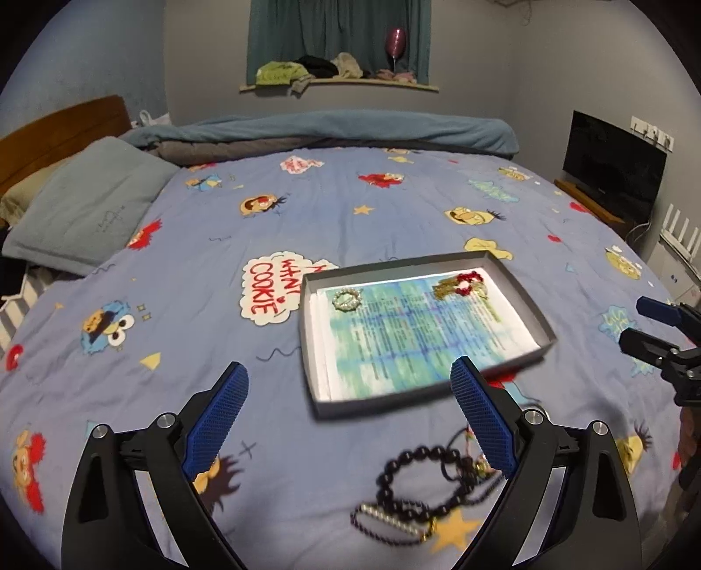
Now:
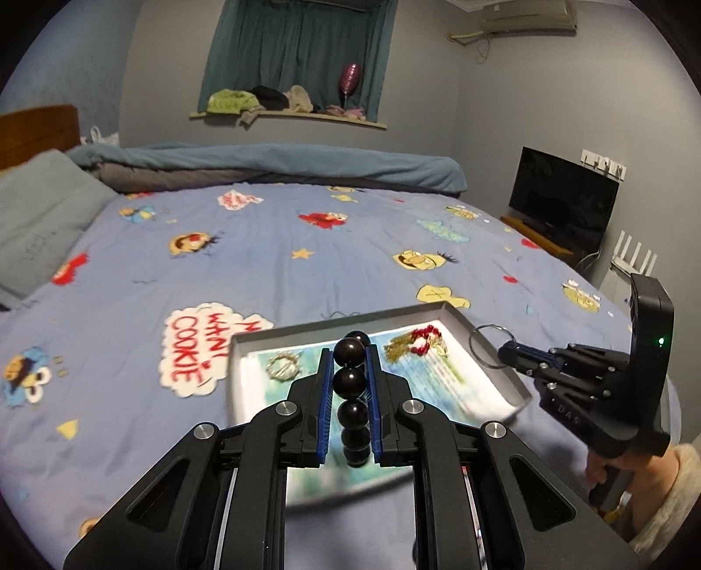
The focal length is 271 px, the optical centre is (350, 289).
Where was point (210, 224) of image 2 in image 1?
[275, 187]
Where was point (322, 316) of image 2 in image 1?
[381, 260]
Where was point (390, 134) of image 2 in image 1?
[443, 96]
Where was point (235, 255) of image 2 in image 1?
[302, 212]
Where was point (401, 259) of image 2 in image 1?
[452, 215]
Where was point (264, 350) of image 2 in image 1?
[331, 287]
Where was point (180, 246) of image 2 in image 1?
[249, 207]
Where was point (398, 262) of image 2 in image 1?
[449, 217]
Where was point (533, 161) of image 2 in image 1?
[588, 125]
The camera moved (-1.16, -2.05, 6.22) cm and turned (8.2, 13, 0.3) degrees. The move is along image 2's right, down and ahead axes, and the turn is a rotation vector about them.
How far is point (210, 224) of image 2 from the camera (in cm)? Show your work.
In image 1: (275, 187)
Lens distortion: too large to triangulate
Depth by eye ≈ 58.5 cm
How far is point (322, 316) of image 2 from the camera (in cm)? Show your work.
In image 1: (381, 260)
Lens distortion: small
Without the rotation = (381, 260) rotated by (-8.2, -13, -0.3) degrees = (319, 299)
Disparity in y = 299 − 316 = -17 px
Pixels from centre = 299 − 289 = 10 px
Depth = (focal length × move down − pixels from centre × move ahead) ÷ disparity = (271 × (-2.05) − 10 × 6.22) ÷ (-17) = (-555.55 − 62.2) ÷ (-17) = -617.75 ÷ (-17) = 36.3 cm
